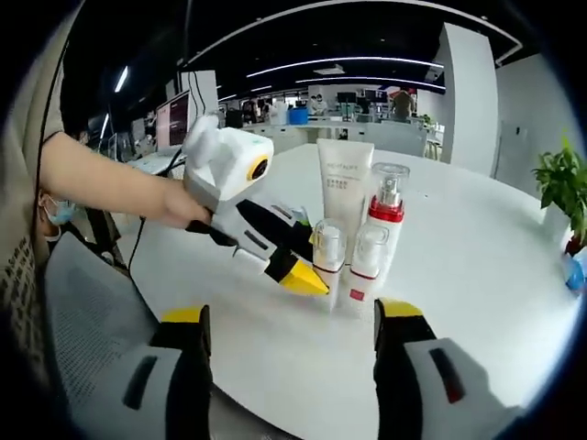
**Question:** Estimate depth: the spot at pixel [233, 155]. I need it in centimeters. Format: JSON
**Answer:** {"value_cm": 14.1}

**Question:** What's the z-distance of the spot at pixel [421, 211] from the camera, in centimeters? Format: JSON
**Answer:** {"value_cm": 39.6}

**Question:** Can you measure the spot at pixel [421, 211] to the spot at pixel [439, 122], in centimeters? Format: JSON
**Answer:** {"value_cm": 507.4}

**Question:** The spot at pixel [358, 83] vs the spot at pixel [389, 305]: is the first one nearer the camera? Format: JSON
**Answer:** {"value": false}

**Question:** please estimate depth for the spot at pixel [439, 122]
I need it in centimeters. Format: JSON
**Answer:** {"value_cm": 330.8}

